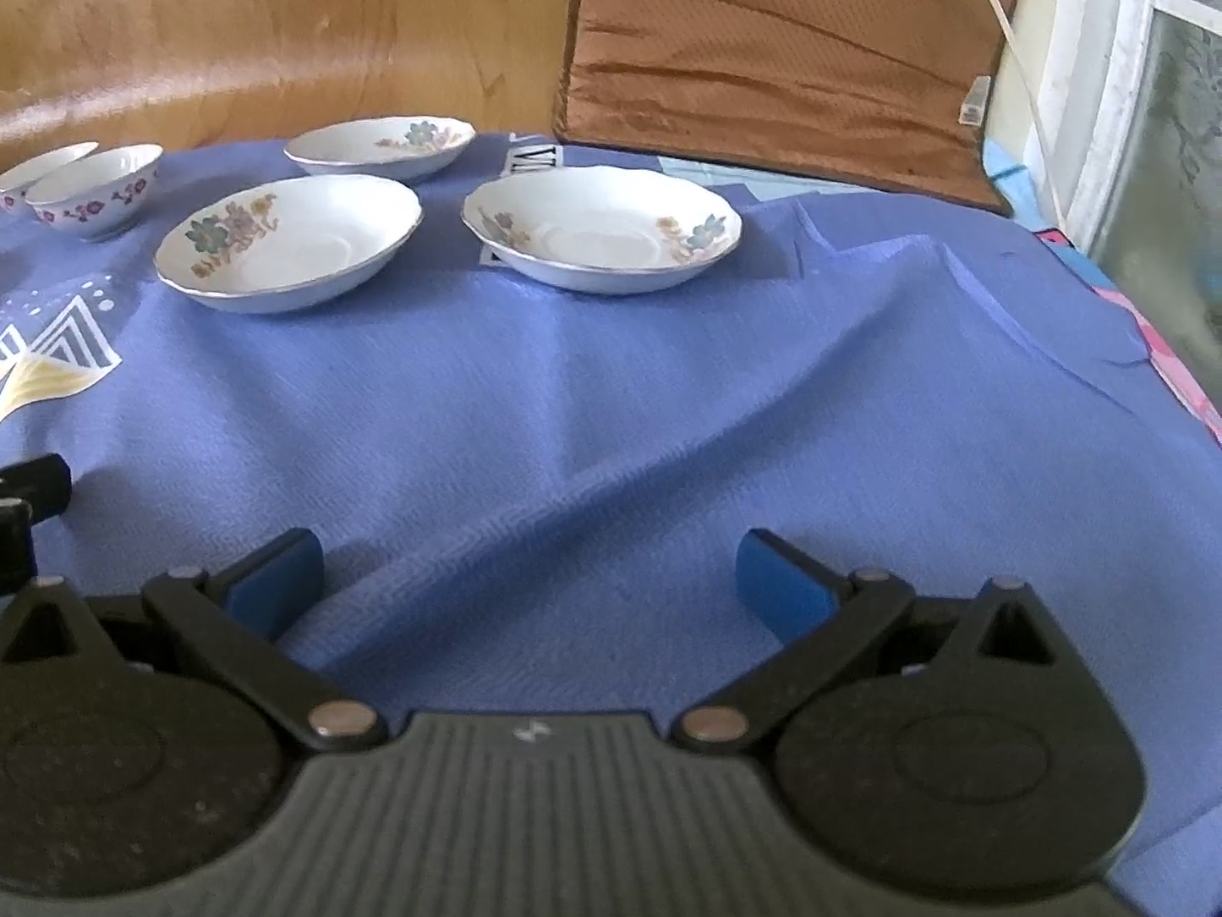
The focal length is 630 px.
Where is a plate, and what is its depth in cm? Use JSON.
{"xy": [580, 228], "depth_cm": 27.1}
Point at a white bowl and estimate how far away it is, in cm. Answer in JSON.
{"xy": [91, 198], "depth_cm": 26.2}
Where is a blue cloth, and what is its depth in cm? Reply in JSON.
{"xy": [528, 477], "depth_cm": 15.6}
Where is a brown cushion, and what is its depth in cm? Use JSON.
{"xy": [778, 7], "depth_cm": 37.5}
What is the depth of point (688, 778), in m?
0.048
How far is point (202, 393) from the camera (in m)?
0.185
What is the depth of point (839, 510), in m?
0.149
